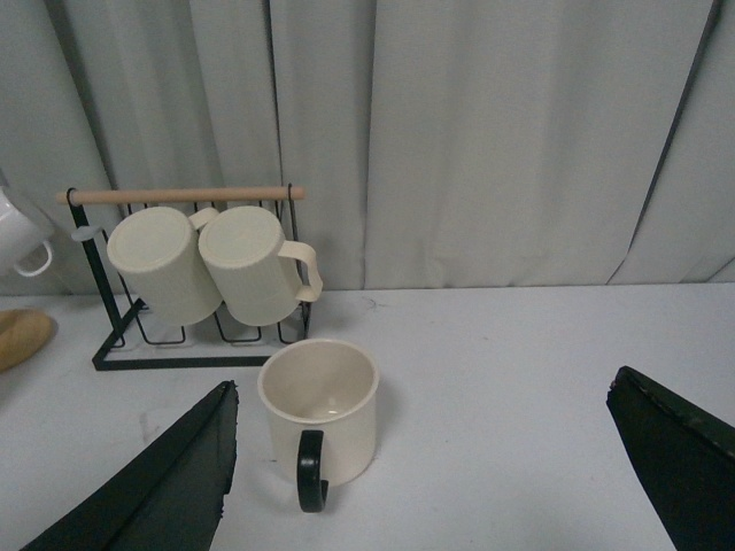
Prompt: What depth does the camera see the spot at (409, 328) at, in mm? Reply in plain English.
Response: I'd estimate 550 millimeters.

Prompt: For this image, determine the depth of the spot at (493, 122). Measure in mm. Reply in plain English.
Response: 481 millimeters from the camera.

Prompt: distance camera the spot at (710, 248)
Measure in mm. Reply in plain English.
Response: 590 millimeters.

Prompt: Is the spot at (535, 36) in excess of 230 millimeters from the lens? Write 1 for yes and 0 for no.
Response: 1

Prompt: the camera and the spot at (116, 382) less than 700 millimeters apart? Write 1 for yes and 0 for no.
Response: 1

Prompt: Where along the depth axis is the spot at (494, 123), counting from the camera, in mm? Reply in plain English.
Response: Roughly 482 millimeters.

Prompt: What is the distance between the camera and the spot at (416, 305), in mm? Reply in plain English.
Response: 594 millimeters from the camera.

